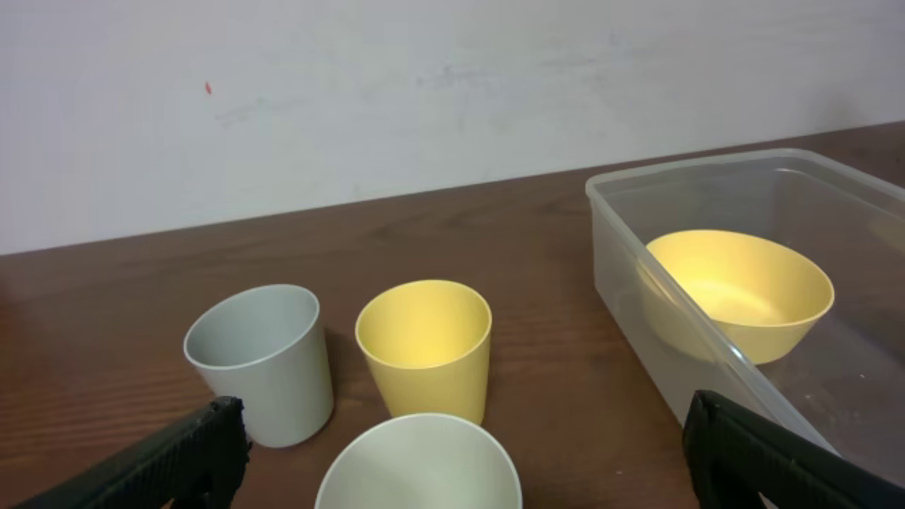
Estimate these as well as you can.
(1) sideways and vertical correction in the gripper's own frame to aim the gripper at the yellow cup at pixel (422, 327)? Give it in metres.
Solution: Left by 0.022 m / down by 0.102 m.
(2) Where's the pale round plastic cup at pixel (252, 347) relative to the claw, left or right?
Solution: Left.
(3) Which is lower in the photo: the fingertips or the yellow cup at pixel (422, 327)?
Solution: The fingertips.
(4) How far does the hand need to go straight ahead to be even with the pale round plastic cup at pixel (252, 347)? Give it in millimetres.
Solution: About 176 mm.
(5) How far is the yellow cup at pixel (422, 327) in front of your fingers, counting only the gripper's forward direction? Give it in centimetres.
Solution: About 17.8 cm.
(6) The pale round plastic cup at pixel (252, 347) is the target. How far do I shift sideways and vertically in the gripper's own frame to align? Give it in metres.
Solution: Left by 0.136 m / down by 0.117 m.
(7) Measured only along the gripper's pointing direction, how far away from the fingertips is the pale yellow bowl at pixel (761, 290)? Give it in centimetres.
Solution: About 22.6 cm.
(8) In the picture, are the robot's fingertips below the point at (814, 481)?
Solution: No.
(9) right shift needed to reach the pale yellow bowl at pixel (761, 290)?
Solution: Yes.
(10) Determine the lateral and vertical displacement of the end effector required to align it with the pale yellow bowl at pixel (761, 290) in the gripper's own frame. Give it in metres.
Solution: Right by 0.230 m / down by 0.102 m.
